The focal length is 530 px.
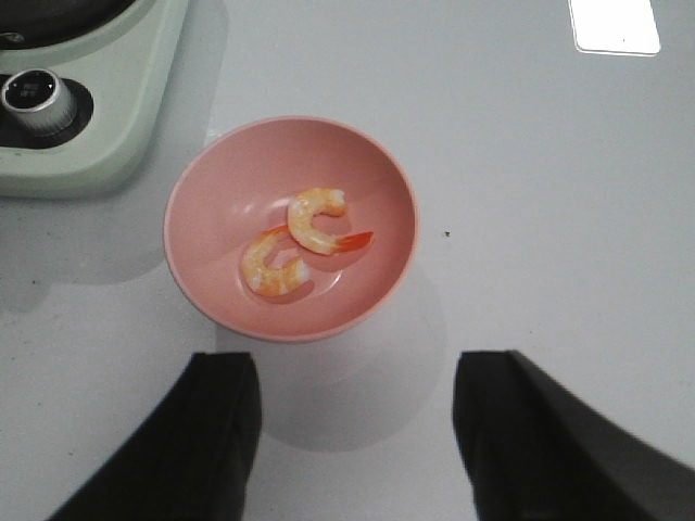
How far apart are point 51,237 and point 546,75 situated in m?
0.364

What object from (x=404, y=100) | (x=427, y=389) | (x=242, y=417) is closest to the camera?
(x=242, y=417)

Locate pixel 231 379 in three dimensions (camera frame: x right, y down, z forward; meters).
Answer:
(-0.021, 0.025, 0.101)

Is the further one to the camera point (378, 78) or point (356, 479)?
point (378, 78)

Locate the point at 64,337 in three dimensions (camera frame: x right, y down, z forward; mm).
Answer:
(-163, 52, 315)

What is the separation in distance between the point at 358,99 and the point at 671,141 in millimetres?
222

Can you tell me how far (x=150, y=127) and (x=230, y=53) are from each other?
111 mm

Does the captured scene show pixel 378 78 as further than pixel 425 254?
Yes

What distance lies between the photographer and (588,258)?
0.340m

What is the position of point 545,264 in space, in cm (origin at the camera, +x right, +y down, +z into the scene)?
(12.7, 1.0, 33.7)

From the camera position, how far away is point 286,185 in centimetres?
33.0

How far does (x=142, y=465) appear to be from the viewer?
80 mm

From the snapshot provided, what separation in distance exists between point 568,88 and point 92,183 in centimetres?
33.3

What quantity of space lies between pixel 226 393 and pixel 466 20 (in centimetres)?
40.8

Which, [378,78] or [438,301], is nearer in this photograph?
[438,301]

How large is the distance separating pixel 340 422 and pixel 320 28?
0.297 m

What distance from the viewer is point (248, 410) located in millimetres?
103

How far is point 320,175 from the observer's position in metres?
0.329

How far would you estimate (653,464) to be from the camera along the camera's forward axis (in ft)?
0.243

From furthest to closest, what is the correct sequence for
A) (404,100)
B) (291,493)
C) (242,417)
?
(404,100) > (291,493) > (242,417)

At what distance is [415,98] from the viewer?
39.4 cm

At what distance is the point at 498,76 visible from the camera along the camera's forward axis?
15.86 inches

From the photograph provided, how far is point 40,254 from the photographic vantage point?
1.106 feet
